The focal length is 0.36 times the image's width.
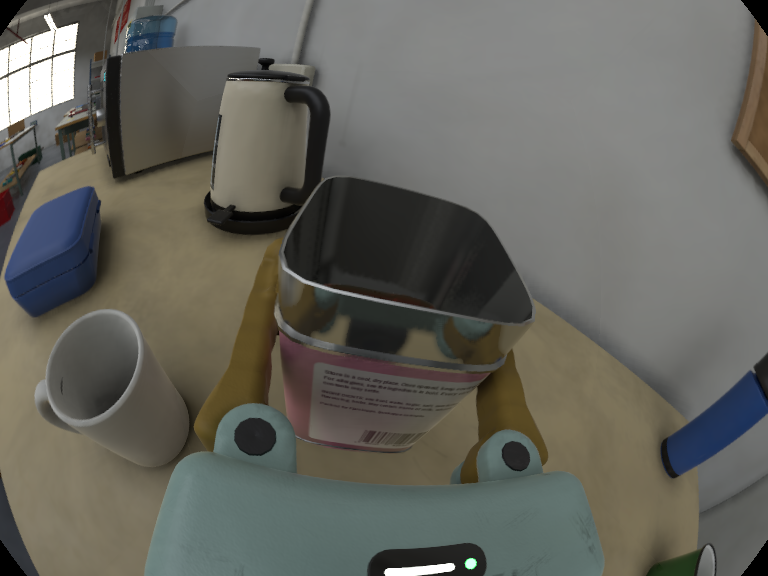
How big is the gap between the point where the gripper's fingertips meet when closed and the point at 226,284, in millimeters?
230

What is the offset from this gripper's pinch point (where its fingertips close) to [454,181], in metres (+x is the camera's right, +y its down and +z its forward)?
(0.123, -0.184, 0.311)

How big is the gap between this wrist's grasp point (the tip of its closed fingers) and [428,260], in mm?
26

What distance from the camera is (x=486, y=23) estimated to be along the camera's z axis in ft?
0.896

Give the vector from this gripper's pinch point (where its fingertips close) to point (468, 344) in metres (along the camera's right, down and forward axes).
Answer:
(0.022, 0.016, -0.068)

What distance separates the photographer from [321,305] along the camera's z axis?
0.060 metres

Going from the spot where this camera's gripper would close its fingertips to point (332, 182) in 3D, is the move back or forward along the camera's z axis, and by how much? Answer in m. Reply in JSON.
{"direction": "back", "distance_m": 0.028}

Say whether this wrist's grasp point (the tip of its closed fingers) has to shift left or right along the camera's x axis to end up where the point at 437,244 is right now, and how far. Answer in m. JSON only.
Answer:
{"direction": "right", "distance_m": 0.026}

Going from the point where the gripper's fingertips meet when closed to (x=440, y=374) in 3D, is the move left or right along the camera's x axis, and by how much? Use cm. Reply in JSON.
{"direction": "right", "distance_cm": 1.7}

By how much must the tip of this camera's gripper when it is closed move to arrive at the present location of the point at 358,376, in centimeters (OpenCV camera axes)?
(-0.7, 2.8, -5.8)

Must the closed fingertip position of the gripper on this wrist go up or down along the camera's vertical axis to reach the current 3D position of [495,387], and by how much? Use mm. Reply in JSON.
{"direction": "down", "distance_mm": 36}

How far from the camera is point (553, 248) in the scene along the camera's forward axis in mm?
396

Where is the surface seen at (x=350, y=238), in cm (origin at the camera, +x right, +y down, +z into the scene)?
(-1.6, -2.4, 13.1)

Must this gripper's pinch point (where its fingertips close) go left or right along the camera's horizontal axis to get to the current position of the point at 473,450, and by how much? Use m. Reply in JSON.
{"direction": "right", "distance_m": 0.027}

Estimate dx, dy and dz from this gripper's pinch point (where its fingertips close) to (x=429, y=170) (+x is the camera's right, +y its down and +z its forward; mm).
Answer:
(82, -210, 328)

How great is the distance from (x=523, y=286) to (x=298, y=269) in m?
0.076

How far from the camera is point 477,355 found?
0.233ft

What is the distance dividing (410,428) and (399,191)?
0.102 meters

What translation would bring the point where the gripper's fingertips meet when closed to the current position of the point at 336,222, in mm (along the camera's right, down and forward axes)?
(-21, -28, -12)

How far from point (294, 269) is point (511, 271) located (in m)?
0.073
